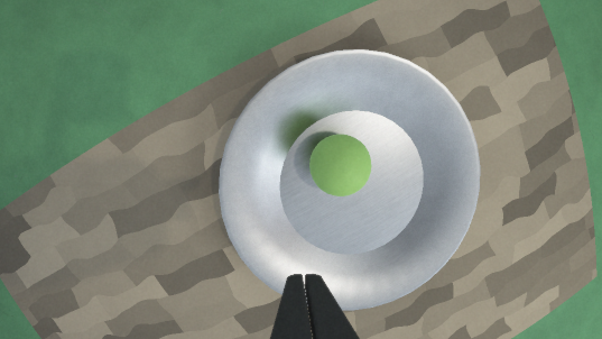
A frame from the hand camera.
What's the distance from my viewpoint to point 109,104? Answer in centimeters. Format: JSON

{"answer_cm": 23.9}

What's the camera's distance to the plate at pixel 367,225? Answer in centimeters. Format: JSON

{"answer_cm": 26.5}

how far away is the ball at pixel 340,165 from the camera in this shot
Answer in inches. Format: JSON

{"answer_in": 8.4}

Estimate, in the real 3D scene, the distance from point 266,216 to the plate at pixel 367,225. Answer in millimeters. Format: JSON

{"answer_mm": 74}

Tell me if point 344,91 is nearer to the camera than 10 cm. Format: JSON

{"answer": false}

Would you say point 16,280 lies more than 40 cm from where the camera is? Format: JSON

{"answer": false}

